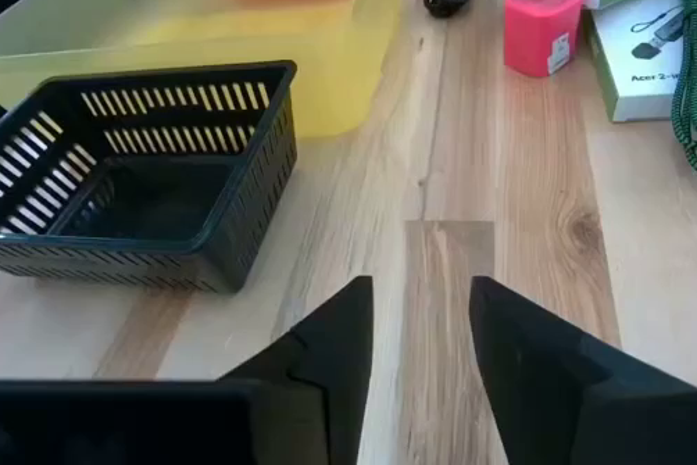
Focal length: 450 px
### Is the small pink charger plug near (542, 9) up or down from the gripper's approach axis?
up

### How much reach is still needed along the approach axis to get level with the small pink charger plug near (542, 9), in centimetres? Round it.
16 cm

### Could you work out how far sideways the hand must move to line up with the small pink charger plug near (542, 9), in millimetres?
72 mm right

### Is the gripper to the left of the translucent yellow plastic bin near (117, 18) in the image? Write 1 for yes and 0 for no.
0

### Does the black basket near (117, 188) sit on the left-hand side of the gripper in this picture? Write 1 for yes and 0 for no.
1

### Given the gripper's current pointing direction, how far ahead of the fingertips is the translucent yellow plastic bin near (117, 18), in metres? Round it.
0.31 m

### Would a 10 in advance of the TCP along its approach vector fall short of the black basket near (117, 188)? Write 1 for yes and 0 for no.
0

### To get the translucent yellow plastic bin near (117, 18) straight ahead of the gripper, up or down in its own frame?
up

